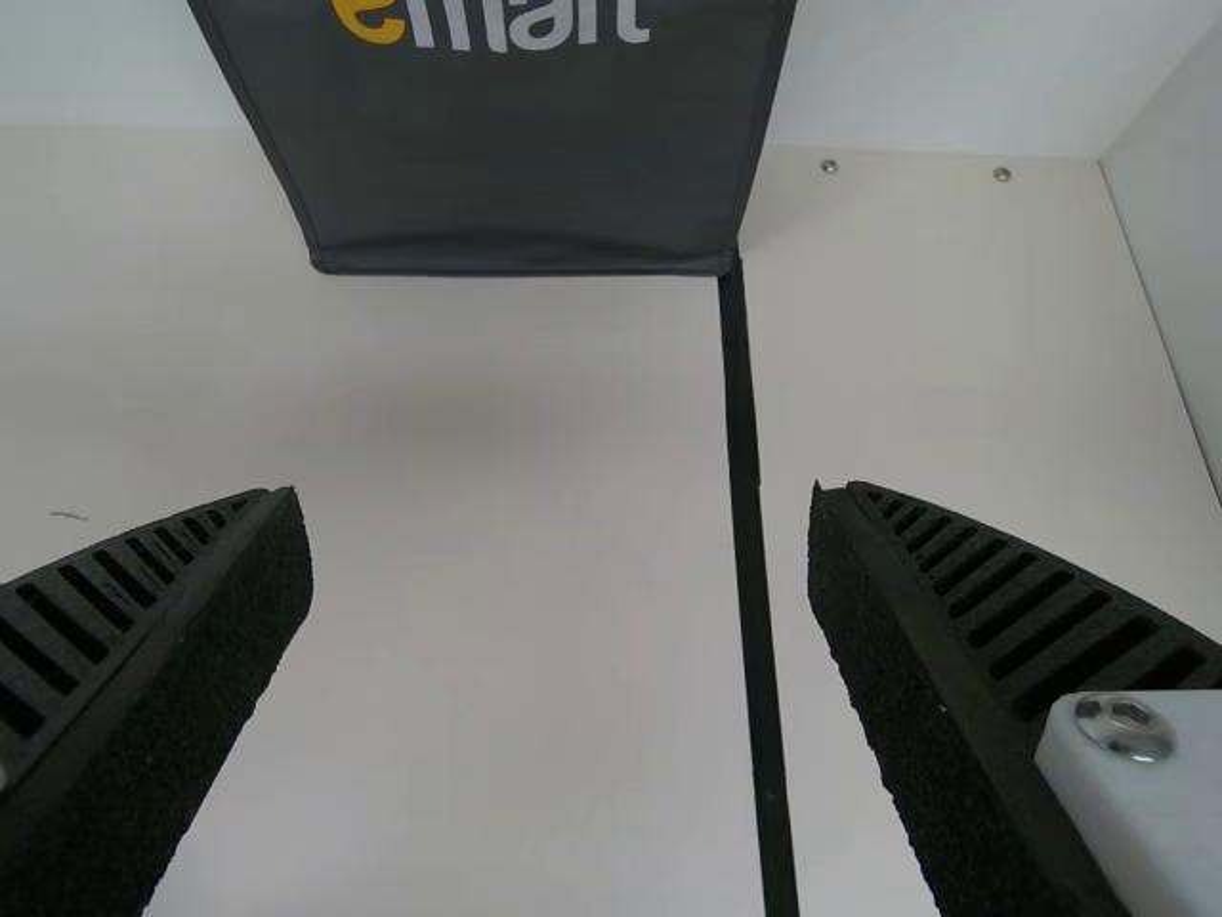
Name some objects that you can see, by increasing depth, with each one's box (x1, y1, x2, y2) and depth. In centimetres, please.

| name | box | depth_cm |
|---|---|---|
| dark gray fabric bag | [189, 0, 792, 275] | 41.6 |
| black strap | [718, 254, 800, 917] | 42.6 |

